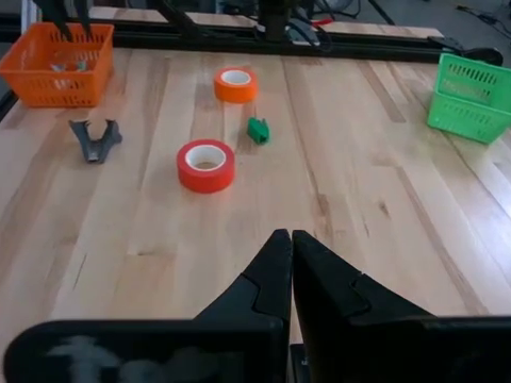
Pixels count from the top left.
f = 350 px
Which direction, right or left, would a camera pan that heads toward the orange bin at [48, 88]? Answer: left
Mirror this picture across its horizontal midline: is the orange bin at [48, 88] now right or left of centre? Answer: left
